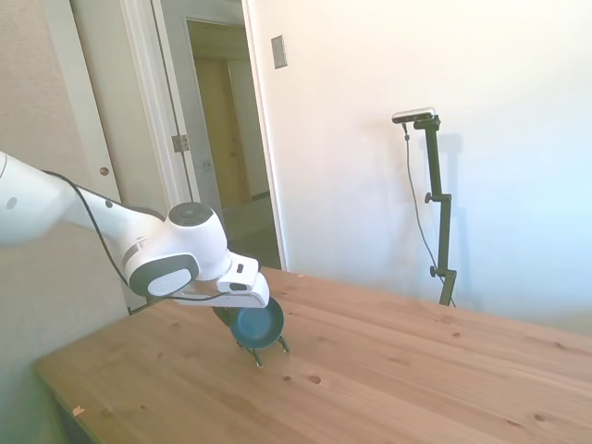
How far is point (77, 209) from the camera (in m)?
0.564
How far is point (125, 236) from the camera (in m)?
0.618
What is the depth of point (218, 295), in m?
0.729
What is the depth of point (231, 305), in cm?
75.1
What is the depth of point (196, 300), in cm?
74.8
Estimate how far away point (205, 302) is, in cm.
75.1
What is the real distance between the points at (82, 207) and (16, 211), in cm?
15.4
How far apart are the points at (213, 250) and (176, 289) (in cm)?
8.8
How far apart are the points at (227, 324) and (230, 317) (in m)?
0.031
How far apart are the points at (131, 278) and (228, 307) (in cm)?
24.7
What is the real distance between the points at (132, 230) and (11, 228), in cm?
20.5
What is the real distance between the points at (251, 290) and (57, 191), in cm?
35.8
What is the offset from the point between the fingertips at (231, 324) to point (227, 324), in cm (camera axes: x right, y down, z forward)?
-0.7, -0.5, -1.9
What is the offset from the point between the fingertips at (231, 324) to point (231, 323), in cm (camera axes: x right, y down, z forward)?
0.4, -0.9, -2.4
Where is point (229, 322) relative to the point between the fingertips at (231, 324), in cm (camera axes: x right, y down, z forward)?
0.0, -1.1, -2.6
